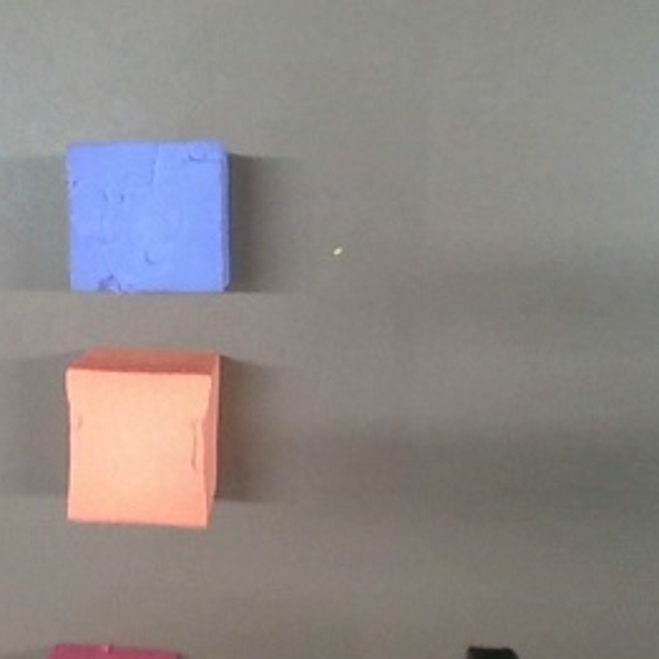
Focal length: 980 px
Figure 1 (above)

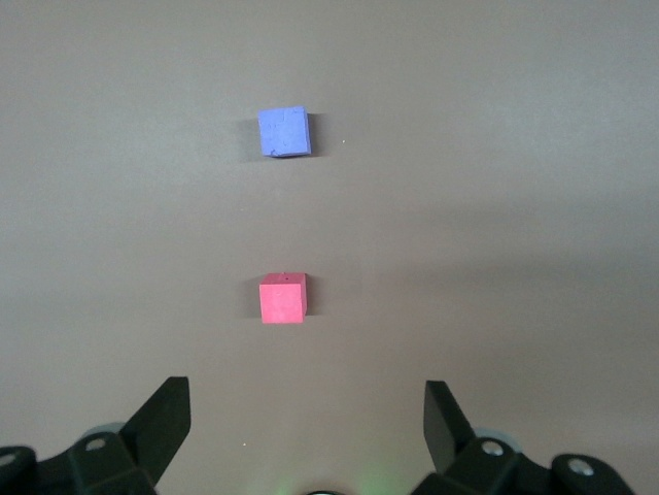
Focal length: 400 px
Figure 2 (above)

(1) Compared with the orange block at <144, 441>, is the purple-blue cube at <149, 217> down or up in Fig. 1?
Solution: up
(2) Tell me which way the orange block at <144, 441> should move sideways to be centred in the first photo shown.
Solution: right
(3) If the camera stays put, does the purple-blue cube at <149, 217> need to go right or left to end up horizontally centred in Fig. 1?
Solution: right
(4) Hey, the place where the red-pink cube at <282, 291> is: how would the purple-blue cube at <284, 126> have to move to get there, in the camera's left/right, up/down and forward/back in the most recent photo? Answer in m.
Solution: left: 0.008, then down: 0.222, then forward: 0.048
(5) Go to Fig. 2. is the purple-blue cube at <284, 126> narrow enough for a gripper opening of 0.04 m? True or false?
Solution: False.
